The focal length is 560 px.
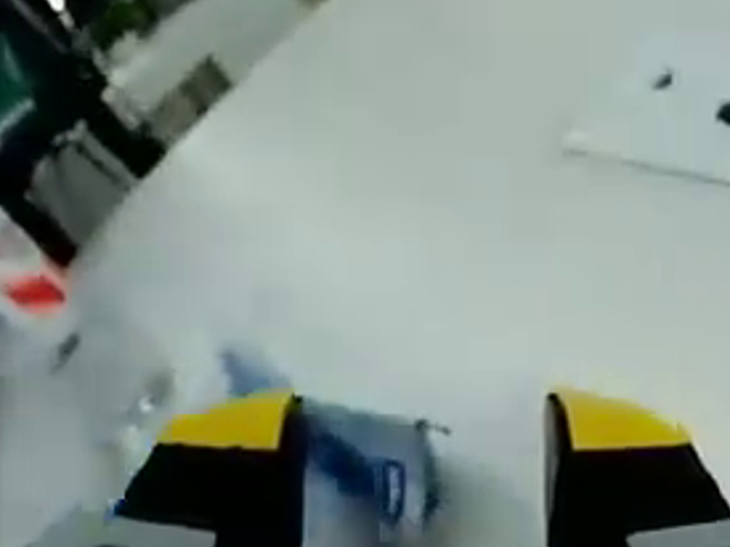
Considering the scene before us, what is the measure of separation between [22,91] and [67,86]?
0.189 ft

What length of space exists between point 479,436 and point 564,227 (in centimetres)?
6.5

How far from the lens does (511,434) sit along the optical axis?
12.7cm

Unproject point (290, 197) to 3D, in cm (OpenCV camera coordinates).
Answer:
(-3.8, -3.8, 28.5)

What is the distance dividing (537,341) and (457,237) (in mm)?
55

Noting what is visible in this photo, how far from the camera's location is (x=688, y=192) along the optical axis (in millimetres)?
130

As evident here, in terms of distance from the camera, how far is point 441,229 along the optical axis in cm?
19.1

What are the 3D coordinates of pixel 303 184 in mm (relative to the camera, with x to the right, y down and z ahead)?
(-31, -45, 285)

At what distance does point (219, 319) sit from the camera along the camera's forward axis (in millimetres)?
254

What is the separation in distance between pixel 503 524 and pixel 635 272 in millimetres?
69

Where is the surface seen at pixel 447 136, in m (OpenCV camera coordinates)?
(0.034, -0.056, 0.226)

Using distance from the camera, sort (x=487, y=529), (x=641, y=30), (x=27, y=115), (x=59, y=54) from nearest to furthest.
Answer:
(x=487, y=529) → (x=641, y=30) → (x=27, y=115) → (x=59, y=54)

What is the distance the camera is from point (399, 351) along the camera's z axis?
0.168m

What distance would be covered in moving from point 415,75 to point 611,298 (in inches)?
7.65

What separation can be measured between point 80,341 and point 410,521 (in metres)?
0.161

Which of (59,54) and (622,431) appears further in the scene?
(59,54)

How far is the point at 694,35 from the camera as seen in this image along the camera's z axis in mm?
159

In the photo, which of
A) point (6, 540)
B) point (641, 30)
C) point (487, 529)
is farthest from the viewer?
point (6, 540)

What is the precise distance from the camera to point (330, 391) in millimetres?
177

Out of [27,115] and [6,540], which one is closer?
[6,540]

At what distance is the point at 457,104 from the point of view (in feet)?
0.776

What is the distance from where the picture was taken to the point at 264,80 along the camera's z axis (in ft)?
1.601

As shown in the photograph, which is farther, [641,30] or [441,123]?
[441,123]
